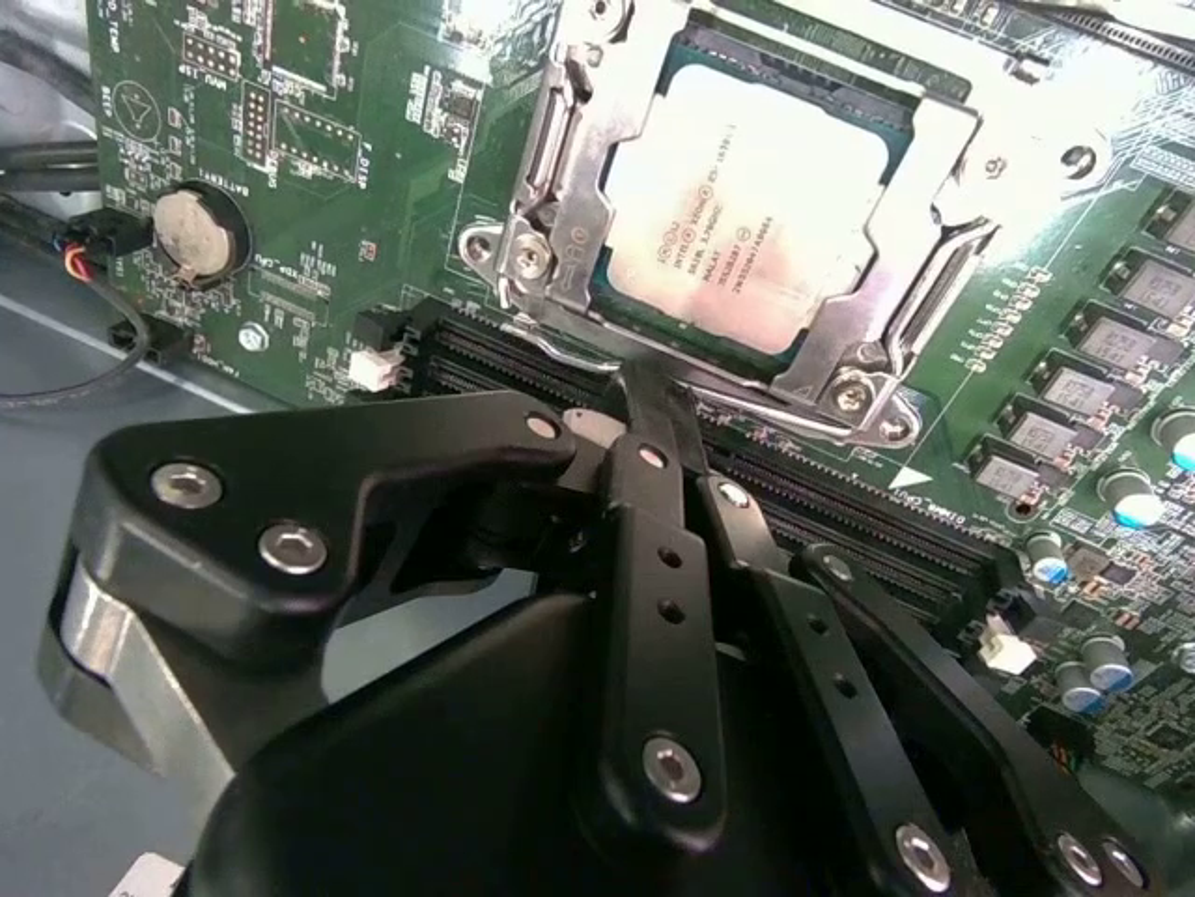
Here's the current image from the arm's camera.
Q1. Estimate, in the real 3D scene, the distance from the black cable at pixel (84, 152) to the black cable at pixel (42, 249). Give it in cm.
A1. 4.4cm.

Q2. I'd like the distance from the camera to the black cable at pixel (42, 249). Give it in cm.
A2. 21.2cm.

